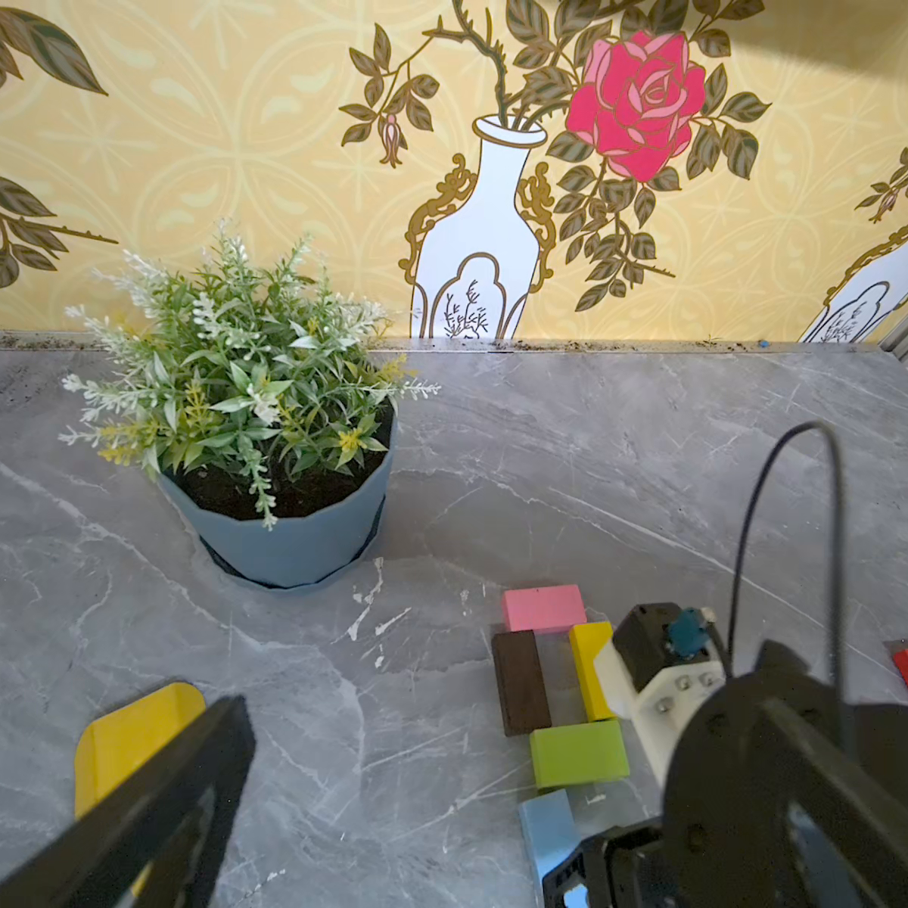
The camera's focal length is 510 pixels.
How far does the hand need to go straight ahead to be even with the green block at (577,754)? Answer: Approx. 14.1cm.
Is the target, the green block at (577,754), left or right of where the fingers are? Answer: Right.
Find the depth of the dark brown block at (517,657). Answer: Approx. 35.2cm.
Tell me whether the green block at (577,754) is above or below the gripper axis in the wrist view, and how far. Answer: Down 22.7cm.
The yellow block at (587,635) closer than 20cm to the fingertips? Yes or no? Answer: No.
